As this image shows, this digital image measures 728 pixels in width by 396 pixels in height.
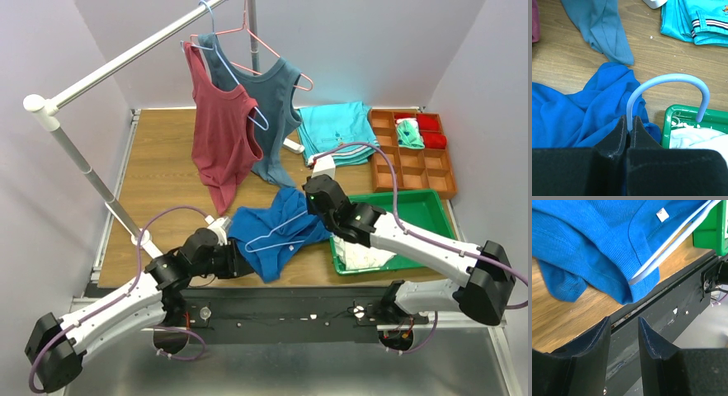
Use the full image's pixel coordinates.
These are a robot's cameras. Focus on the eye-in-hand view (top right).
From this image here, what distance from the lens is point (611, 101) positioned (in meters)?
0.260

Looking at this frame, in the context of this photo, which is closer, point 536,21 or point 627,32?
point 536,21

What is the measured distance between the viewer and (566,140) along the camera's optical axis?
0.261 m

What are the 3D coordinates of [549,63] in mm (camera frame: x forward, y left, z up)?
(333, 165, 69)

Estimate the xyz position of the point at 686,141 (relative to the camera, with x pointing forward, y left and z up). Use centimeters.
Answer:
(29.3, -10.5, -8.0)

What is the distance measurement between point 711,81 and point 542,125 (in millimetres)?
331

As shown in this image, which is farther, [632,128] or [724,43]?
[724,43]

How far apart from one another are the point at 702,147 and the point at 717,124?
0.054m

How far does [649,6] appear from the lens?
35.8 cm

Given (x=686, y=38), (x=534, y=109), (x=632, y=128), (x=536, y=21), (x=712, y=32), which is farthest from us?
(x=686, y=38)

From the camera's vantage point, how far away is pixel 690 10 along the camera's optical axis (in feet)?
1.065

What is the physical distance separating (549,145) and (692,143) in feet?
0.803

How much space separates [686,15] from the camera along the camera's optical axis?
13.12 inches

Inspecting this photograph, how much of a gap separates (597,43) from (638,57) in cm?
8.6

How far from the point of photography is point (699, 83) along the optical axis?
9.7 centimetres

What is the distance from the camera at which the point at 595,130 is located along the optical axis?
0.264 metres

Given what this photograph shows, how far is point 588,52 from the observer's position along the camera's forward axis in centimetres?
33.8
